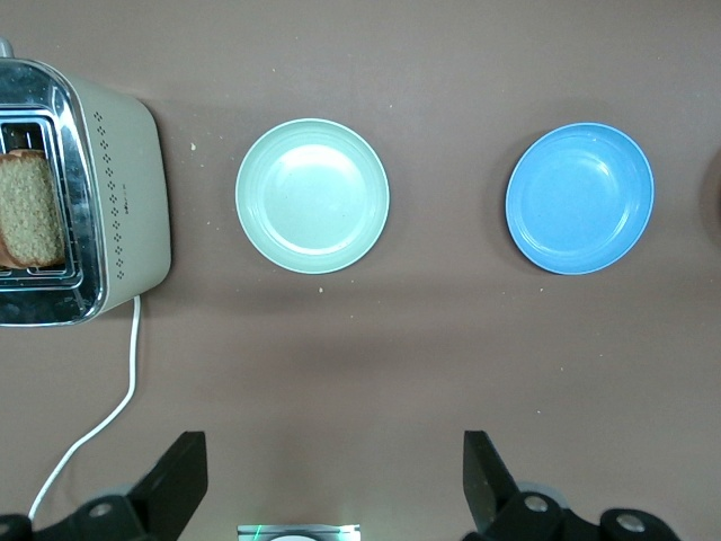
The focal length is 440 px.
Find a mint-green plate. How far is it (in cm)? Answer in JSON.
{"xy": [312, 195], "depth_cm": 58.0}
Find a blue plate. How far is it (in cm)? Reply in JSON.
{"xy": [580, 200], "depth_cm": 58.3}
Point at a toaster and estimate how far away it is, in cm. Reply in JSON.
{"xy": [125, 192], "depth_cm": 46.5}
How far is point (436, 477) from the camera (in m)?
0.68
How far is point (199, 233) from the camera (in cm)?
59.4
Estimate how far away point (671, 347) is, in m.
0.64
